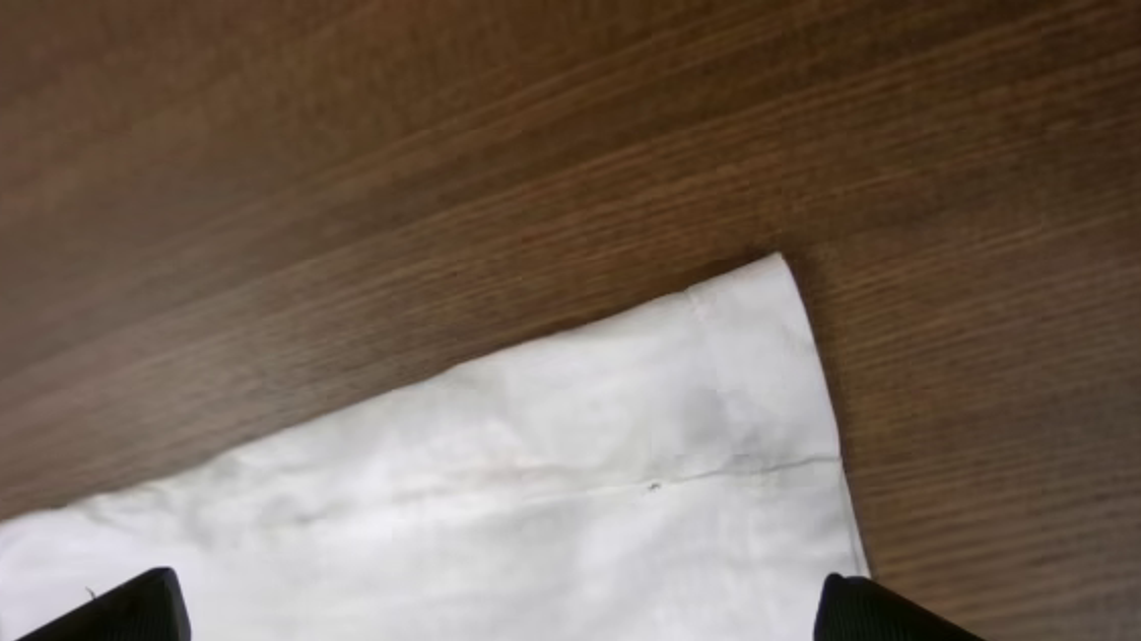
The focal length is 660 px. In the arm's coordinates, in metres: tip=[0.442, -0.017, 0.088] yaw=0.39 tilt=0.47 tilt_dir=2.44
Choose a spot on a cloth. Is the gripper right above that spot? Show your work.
Cloth: at (528, 548)
Going straight down, the gripper lands at: (594, 481)
Gap right in the image ≈ -0.020 m
Gap up in the image ≈ -0.021 m
Image right, in the arm's axes = (cos(yaw), sin(yaw)) = (cos(0.39), sin(0.39)) = (0.925, 0.380)
Image up, in the arm's axes = (-sin(yaw), cos(yaw)) = (-0.380, 0.925)
Move = gap right × image right + gap up × image up = -0.020 × (0.925, 0.380) + (-0.021) × (-0.380, 0.925) = (-0.011, -0.027) m
New position = tip + move = (0.442, -0.017) + (-0.011, -0.027) = (0.431, -0.044) m
Length of the move = √((-0.011)² + (-0.027)²) = 0.029 m
Lined up (within 0.02 m)? 0.029 ≥ 0.02, so no
